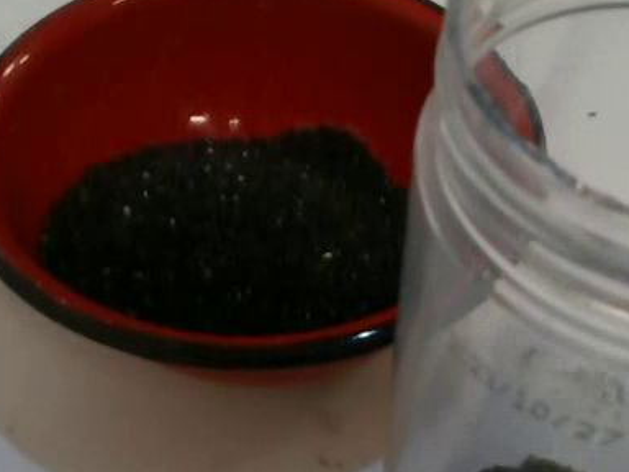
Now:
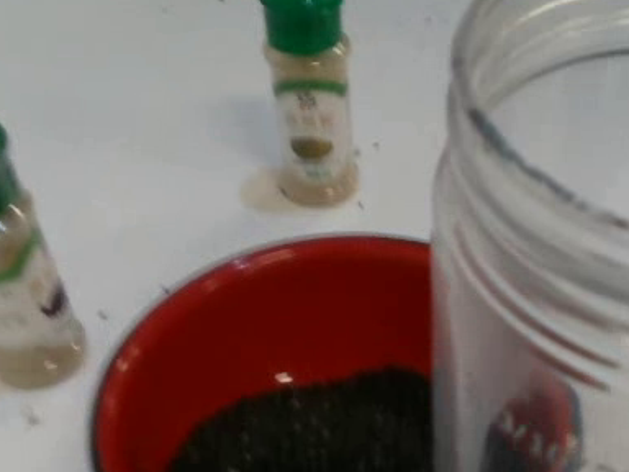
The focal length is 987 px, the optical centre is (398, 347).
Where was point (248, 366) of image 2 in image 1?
[156, 101]
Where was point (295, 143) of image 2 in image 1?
out of view
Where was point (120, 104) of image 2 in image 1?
out of view
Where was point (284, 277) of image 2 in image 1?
[205, 3]
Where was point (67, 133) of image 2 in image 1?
out of view
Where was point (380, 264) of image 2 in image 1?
[321, 0]
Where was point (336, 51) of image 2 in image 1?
out of view
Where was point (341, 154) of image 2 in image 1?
out of view
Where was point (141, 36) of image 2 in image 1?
out of view
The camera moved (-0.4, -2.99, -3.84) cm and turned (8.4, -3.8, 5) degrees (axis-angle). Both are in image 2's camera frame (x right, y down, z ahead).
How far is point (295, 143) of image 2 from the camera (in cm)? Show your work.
Same point in image 1: out of view, so can't triangulate
Estimated depth ≈ 45.6 cm
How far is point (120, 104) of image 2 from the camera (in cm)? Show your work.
Same point in image 1: out of view, so can't triangulate
Estimated depth ≈ 55.0 cm
